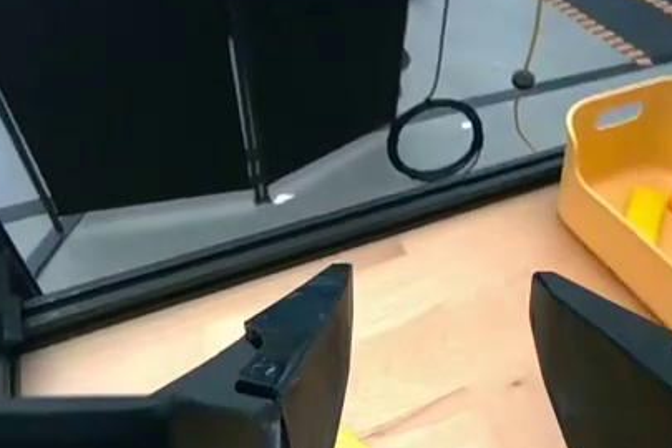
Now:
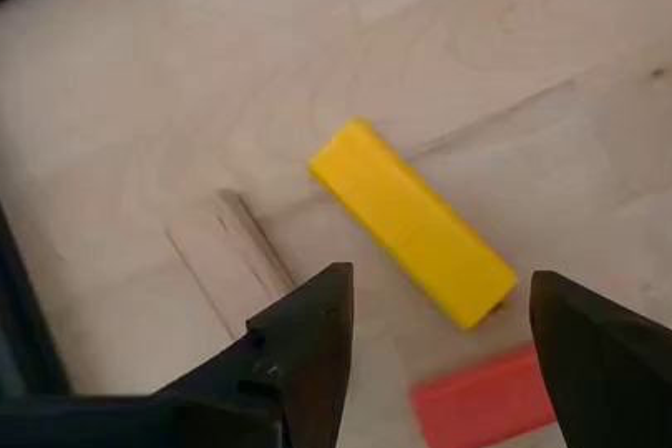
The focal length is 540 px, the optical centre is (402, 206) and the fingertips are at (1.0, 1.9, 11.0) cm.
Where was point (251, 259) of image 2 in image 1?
out of view
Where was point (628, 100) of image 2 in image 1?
[499, 400]
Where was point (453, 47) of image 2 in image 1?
[387, 369]
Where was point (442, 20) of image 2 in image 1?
[379, 353]
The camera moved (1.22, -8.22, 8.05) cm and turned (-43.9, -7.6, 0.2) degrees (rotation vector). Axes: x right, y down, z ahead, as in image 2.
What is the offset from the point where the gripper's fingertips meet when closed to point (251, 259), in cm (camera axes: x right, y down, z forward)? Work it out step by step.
Same point in image 1: out of view, so can't triangulate
Estimated depth ≈ 17.7 cm
Right of the camera = (x - centre x) × depth / focal length = (251 - 402) × 17.7 / 540 = -4.9 cm
Down from the camera = (y - centre y) × depth / focal length = (259 - 206) × 17.7 / 540 = 1.7 cm
Offset = (right, down, depth) - fingertips = (-4.9, 1.7, 17.7) - (1.0, 1.9, 11.0) = (-5.9, -0.2, 6.7) cm
Between the fingers? no
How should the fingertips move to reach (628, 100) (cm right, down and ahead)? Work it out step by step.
Same point in image 1: (499, 400)
Lens distortion: small
Corrected for the turn = (499, 400) rotated by (43.9, 7.6, -0.2) degrees = (583, -38)
Parallax in y = -38 - 100 = -138 px
Pixels from centre = -38 - 206 = -244 px
Depth = (focal length × move down - pixels from centre × move ahead) / parallax = (540 × (-8.22) - (-244) × 8.05) / (-138) = (-4438.8 - (-1964.2)) / (-138) = -2474.6 / (-138) = 17.9 cm
Right of the camera = (x - centre x) × depth / focal length = (628 - 402) × 17.9 / 540 = 7.5 cm
Down from the camera = (y - centre y) × depth / focal length = (100 - 206) × 17.9 / 540 = -3.5 cm
Offset = (right, down, depth) - fingertips = (7.5, -3.5, 17.9) - (1.0, 1.9, 11.0) = (6.5, -5.4, 6.9) cm
Between the fingers? no
